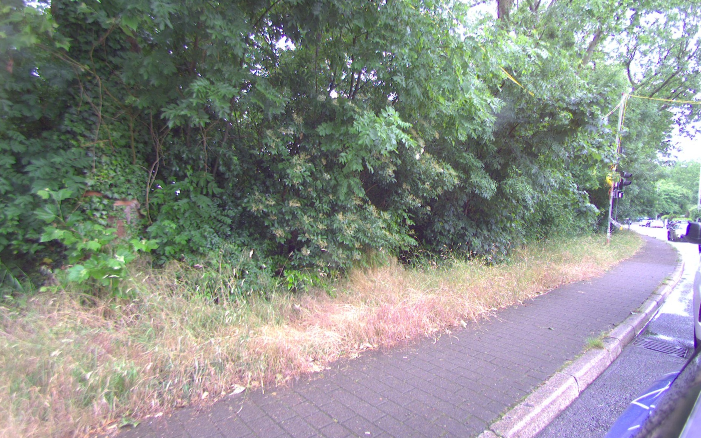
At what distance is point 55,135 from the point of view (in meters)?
3.68

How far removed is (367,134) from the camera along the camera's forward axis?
366 centimetres

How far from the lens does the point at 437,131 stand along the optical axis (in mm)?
5468

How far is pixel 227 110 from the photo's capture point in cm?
371

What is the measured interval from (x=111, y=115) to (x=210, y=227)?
1.52m

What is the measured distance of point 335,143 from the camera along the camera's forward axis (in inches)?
175

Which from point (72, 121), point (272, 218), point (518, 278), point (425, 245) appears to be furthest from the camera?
point (425, 245)

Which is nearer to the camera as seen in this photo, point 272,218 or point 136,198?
point 136,198

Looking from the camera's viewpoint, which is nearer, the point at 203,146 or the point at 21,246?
the point at 21,246

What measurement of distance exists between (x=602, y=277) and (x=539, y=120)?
158 inches

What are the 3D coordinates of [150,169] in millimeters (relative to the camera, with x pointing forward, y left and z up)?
(4423, 2380, 568)

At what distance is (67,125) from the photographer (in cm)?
369

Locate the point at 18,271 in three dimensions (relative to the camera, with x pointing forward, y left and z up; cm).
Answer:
(359, 323, -49)

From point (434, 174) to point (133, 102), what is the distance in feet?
13.2

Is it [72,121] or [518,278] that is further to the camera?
[518,278]

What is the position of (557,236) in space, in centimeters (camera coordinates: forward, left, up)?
(1221, -666, -54)

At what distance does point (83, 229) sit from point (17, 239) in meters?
0.48

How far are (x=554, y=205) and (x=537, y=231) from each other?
1.09 metres

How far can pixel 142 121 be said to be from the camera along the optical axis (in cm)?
420

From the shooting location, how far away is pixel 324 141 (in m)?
4.54

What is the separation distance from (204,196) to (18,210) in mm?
1775

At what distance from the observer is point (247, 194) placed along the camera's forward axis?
181 inches

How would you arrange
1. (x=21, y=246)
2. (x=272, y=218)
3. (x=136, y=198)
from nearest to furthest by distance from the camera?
1. (x=21, y=246)
2. (x=136, y=198)
3. (x=272, y=218)
